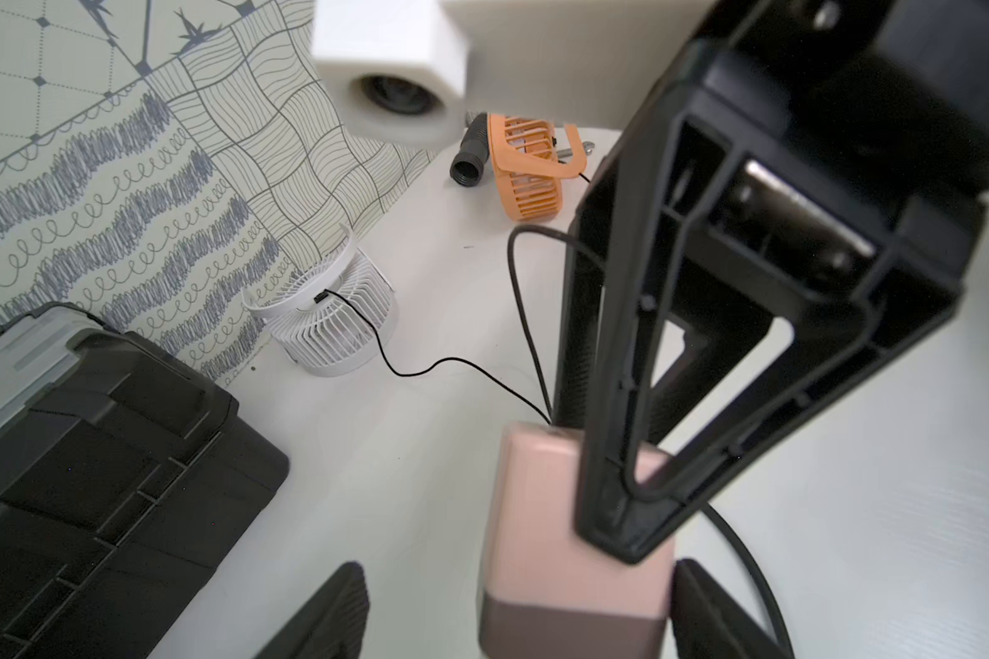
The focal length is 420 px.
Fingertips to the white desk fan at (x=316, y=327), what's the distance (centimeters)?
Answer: About 39.2 cm
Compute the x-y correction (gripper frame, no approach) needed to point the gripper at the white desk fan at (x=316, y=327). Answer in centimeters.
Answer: 20.5 cm to the left and 8.7 cm down
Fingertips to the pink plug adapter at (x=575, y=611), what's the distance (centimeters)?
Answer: About 1.5 cm
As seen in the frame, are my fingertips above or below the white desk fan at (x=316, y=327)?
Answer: Below
